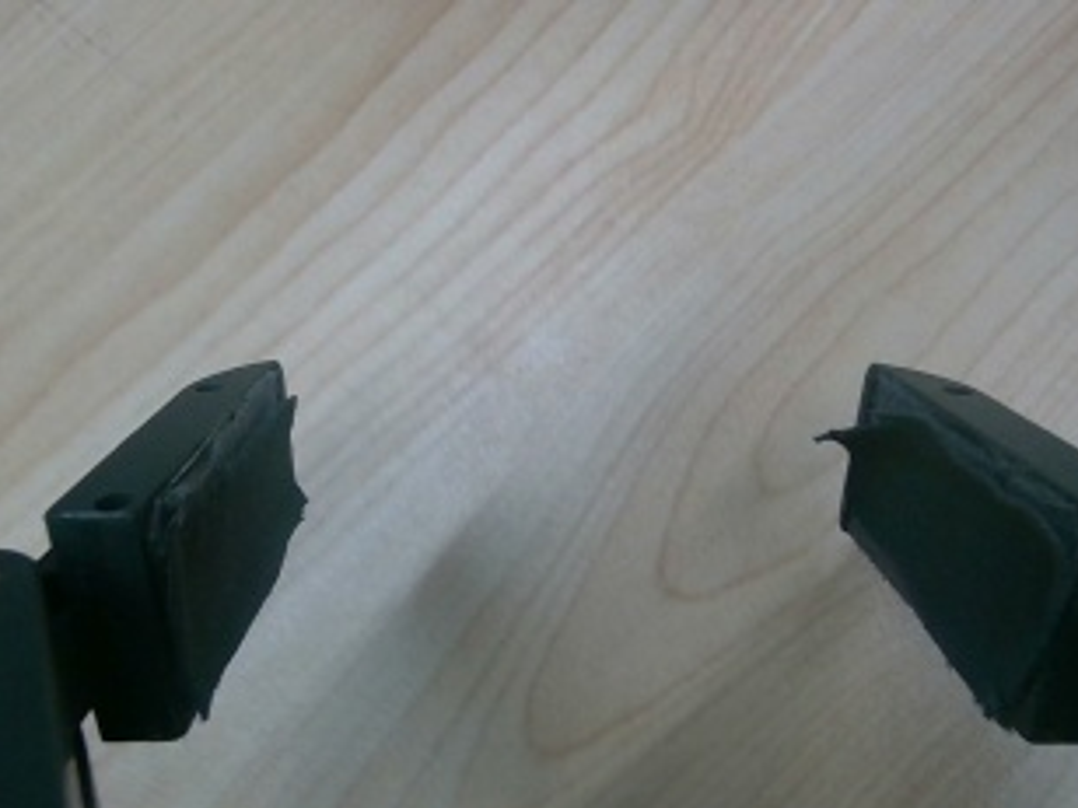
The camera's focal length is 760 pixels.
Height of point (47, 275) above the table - 0.0 centimetres
